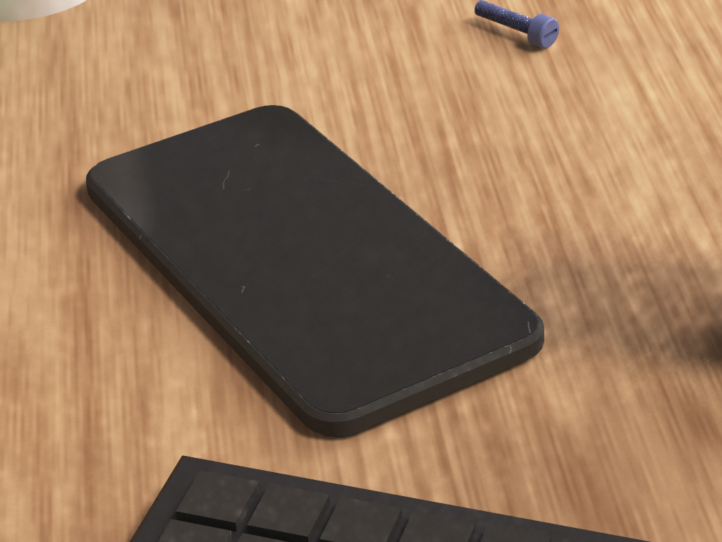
Could you work out the distance between the bolt at [534, 27] and the point at [431, 506]? Answer: Looks like 0.260m.
Seen from the camera, which is farther off, the phone at [313, 269] or the bolt at [534, 27]? Answer: Looks like the bolt.
Is it more than 1.1m from the camera to the point at [301, 435]? Answer: No.
What distance separates the point at [335, 181] from the camera? Answer: Close to 0.636m.
Which sits in front relative to the camera, the point at [235, 463] or the point at [484, 135]? Answer: The point at [235, 463] is nearer the lens.
